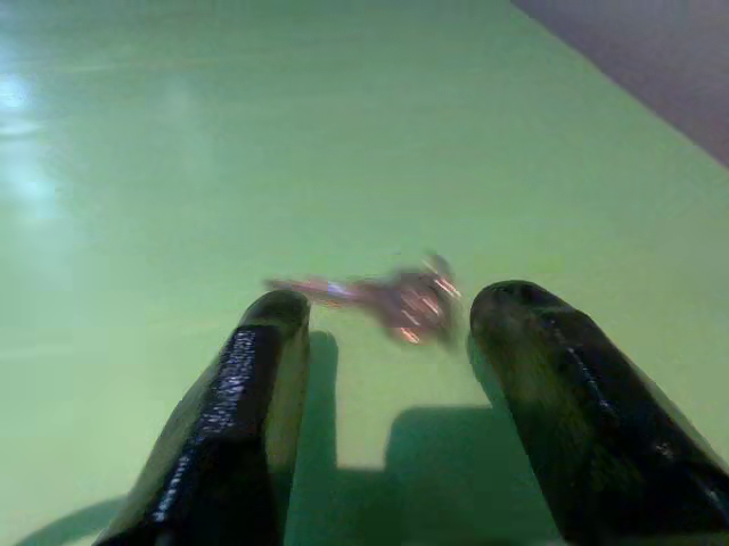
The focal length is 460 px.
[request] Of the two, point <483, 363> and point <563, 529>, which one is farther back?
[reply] Point <483, 363>.
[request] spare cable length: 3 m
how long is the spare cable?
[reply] 3 m
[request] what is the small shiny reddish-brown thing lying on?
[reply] It's lying on a green surface.
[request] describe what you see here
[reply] Two dark gripper fingers reach over a green surface, with a small, blurry, shiny reddish-brown object near their tips.
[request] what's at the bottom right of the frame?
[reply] a dark gripper finger
